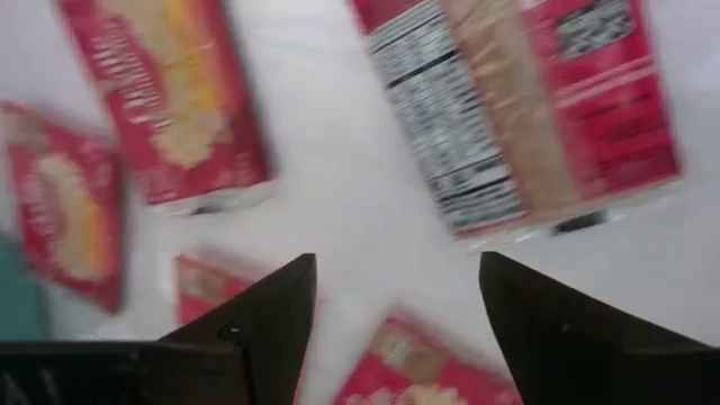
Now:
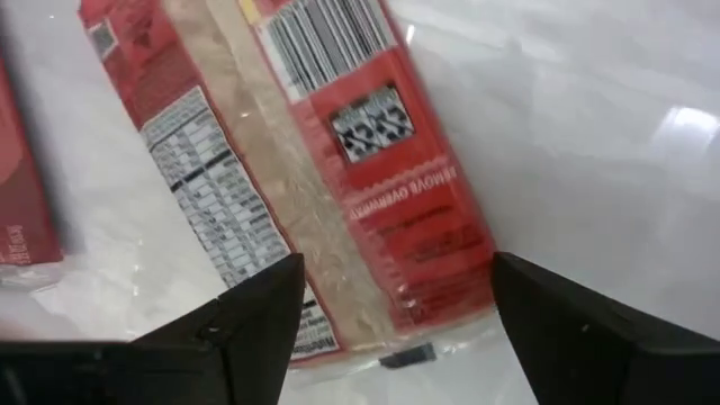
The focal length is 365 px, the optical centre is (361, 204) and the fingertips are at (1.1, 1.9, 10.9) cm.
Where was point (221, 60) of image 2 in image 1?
out of view
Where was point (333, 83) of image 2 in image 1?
out of view
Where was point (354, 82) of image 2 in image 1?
out of view
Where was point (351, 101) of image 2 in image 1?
[583, 7]
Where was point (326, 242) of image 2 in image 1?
[529, 127]
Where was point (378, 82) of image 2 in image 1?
out of view
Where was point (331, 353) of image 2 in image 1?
[513, 220]
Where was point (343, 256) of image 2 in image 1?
[543, 139]
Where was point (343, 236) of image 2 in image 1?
[546, 122]
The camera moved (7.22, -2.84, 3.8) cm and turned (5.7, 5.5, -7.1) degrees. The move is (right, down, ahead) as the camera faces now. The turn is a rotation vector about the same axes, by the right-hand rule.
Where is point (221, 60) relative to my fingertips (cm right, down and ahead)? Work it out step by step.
In image 1: out of view, so can't triangulate
Depth by eye ≈ 11.9 cm
Right of the camera = (x - centre x) · depth / focal length = (221 - 361) · 11.9 / 365 = -4.6 cm
Down from the camera = (y - centre y) · depth / focal length = (60 - 204) · 11.9 / 365 = -4.7 cm
Offset = (right, down, depth) - fingertips = (-4.6, -4.7, 11.9) - (1.1, 1.9, 10.9) = (-5.7, -6.6, 1.0) cm
Between the fingers? no
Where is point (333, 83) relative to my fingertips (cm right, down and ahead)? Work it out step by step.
In image 1: out of view, so can't triangulate
Depth by eye ≈ 11.1 cm
Right of the camera = (x - centre x) · depth / focal length = (333 - 361) · 11.1 / 365 = -0.9 cm
Down from the camera = (y - centre y) · depth / focal length = (83 - 204) · 11.1 / 365 = -3.7 cm
Offset = (right, down, depth) - fingertips = (-0.9, -3.7, 11.1) - (1.1, 1.9, 10.9) = (-2.0, -5.6, 0.2) cm
Between the fingers? no
